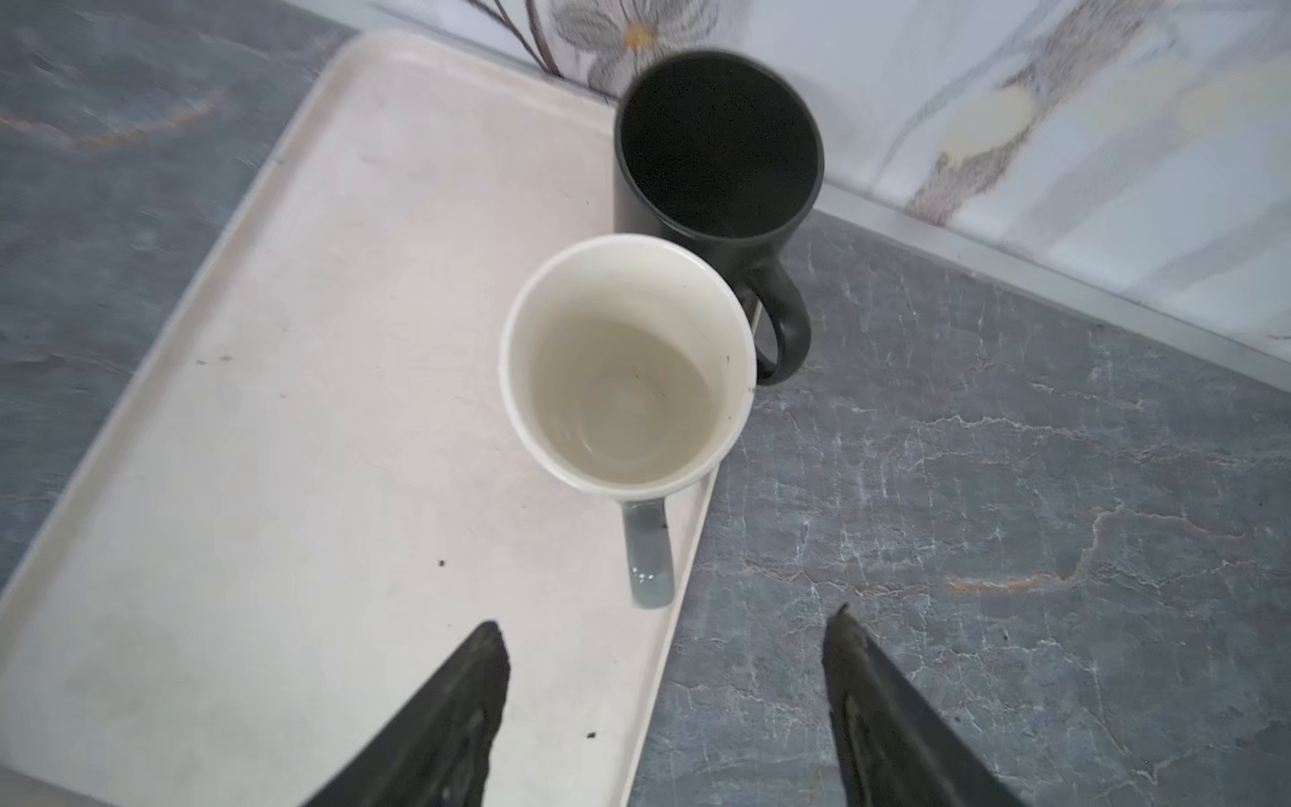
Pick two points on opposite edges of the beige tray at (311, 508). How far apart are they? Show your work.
Physical size ≈ 27.4 cm
Opposite edges: (133, 383), (697, 539)
Size in the image = √((697 - 133)² + (539 - 383)²) = 585 px
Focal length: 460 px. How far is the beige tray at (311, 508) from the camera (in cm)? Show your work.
Depth = focal length × physical size / size in the image = 460 × 27.4 / 585 = 21.5 cm
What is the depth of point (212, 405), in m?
0.220
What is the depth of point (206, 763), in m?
0.191
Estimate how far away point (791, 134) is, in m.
0.181
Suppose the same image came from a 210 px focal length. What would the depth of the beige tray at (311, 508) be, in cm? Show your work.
Depth = focal length × physical size / size in the image = 210 × 27.4 / 585 = 9.8 cm
